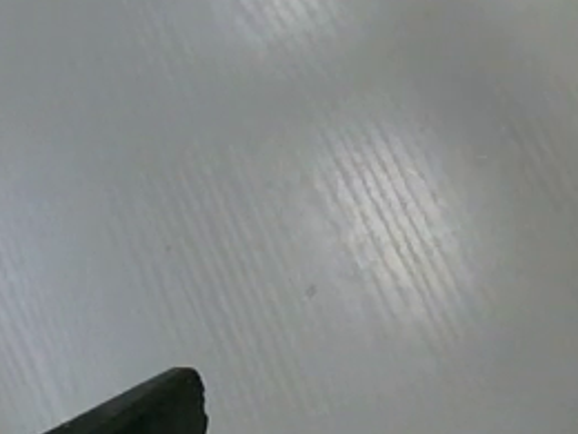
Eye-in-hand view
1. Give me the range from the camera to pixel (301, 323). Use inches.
The distance from the camera to pixel (301, 323) is 11.8 inches.
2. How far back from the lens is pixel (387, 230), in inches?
From the viewpoint of this photo, pixel (387, 230) is 11.9 inches away.
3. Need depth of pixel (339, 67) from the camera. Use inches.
The image puts pixel (339, 67) at a depth of 12.6 inches.
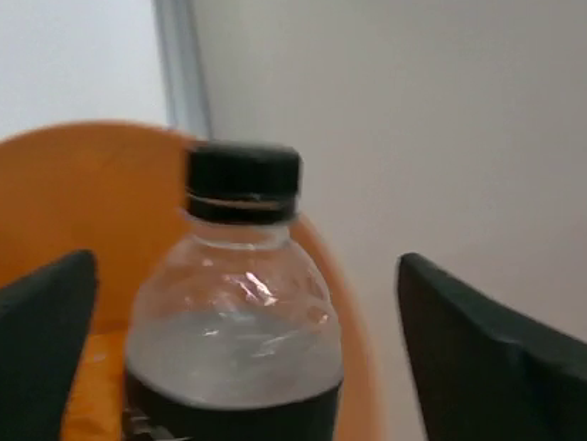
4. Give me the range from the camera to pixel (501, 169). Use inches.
The distance from the camera to pixel (501, 169) is 14.6 inches.
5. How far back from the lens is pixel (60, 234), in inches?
From the viewpoint of this photo, pixel (60, 234) is 10.5 inches away.
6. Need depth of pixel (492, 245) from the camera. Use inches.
The image puts pixel (492, 245) at a depth of 14.7 inches.
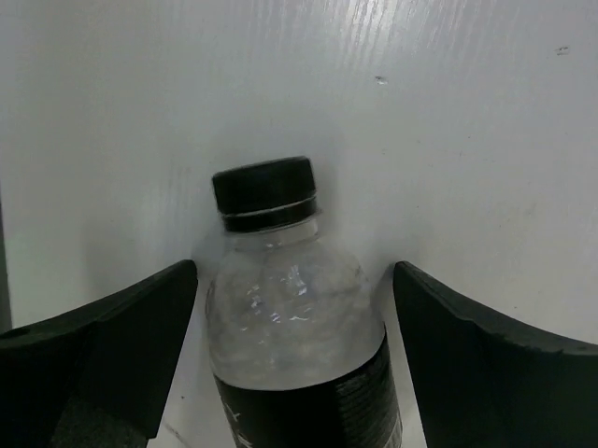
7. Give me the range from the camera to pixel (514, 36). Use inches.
The distance from the camera to pixel (514, 36) is 4.7 inches.
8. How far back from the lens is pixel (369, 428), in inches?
From the viewpoint of this photo, pixel (369, 428) is 4.4 inches away.
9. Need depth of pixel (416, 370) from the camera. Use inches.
The image puts pixel (416, 370) at a depth of 4.6 inches.
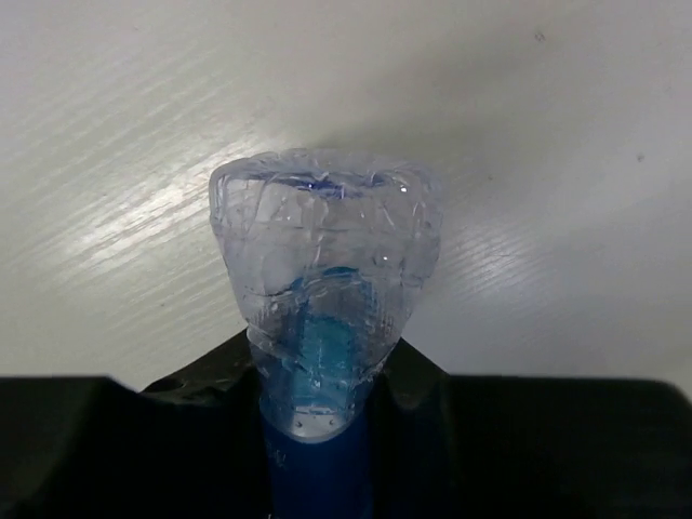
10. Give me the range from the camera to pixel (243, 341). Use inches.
The distance from the camera to pixel (243, 341) is 4.1 inches.
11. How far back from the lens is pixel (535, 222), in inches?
From the viewpoint of this photo, pixel (535, 222) is 6.6 inches away.
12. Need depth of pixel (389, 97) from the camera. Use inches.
The image puts pixel (389, 97) at a depth of 6.0 inches.
